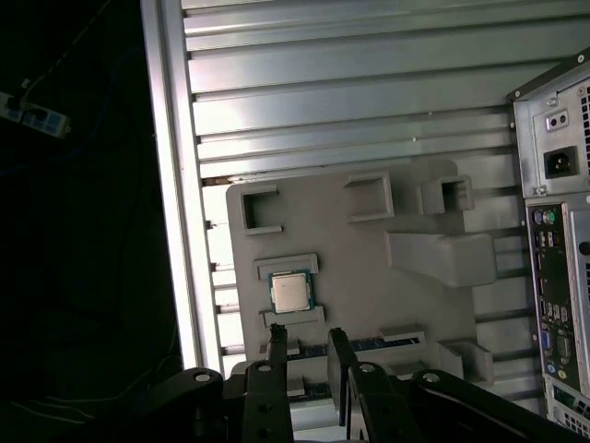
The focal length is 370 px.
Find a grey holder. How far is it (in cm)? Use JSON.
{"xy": [459, 260], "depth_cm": 20.1}
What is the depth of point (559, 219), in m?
0.299
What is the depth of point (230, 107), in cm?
34.2
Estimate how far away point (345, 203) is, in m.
0.338
